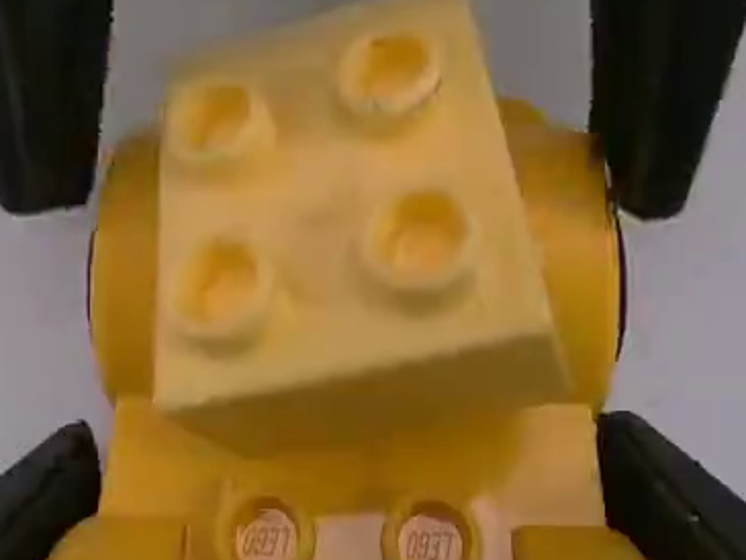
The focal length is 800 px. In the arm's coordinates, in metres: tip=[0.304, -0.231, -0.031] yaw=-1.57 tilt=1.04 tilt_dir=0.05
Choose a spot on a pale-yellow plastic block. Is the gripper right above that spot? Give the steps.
Pale-yellow plastic block: pixel (352, 289)
Going straight down, the gripper lands at: (348, 462)
Error right in the image: about 0.004 m
Error up in the image: about 0.004 m
Image right, in the arm's axes = (cos(yaw), sin(yaw)) = (cos(-1.57), sin(-1.57)) = (0.001, -1.000)
Image up, in the arm's axes = (-sin(yaw), cos(yaw)) = (1.000, 0.001)
Move = error right * image right + error up * image up = 0.004 * (0.001, -1.000) + 0.004 * (1.000, 0.001) = (0.004, -0.004) m
New position = tip + move = (0.304, -0.231) + (0.004, -0.004) = (0.308, -0.235) m
Length of the move = sqrt(0.004^2 + (-0.004)^2) = 0.006 m
Lined up (within 0.02 m)? 0.006 < 0.02, so yes
